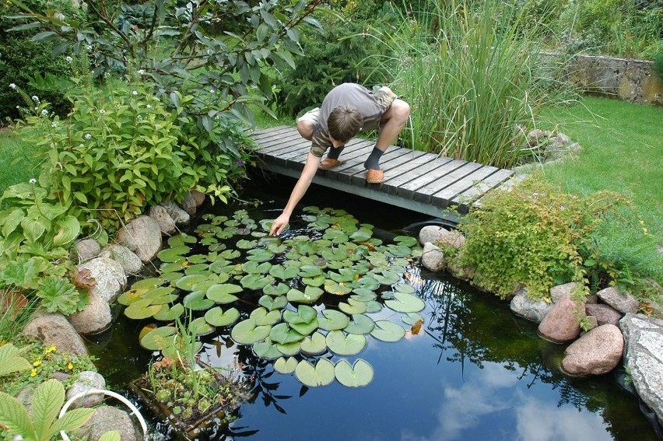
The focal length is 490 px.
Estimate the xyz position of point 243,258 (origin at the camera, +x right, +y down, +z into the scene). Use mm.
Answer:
(-606, 262, 3383)

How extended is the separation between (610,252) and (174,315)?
7.87 feet

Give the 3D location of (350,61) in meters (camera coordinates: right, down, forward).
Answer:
(0.20, -1.68, 5.23)

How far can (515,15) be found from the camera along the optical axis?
551 centimetres

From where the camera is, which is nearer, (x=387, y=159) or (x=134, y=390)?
(x=134, y=390)

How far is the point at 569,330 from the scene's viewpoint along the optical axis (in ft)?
8.78

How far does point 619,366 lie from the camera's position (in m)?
2.52

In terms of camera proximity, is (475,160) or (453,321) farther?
(475,160)

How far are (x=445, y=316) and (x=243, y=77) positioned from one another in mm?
2150

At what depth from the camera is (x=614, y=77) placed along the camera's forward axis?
6.54m

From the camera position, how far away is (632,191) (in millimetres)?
3713

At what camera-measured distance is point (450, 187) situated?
150 inches

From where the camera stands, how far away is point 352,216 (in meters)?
4.12

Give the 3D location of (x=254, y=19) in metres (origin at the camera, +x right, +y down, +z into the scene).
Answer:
(-0.52, -1.35, 3.31)

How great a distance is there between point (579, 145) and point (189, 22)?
3739 mm

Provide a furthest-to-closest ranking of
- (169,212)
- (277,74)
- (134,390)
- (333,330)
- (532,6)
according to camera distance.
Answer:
(277,74), (532,6), (169,212), (333,330), (134,390)

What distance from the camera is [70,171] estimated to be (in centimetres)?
288

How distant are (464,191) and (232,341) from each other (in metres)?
2.09

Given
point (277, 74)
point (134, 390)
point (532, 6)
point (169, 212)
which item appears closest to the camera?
point (134, 390)

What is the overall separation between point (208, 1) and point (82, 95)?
1101 millimetres

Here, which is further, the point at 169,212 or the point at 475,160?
the point at 475,160

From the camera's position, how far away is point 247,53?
343cm

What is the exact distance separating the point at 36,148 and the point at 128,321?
51.8 inches
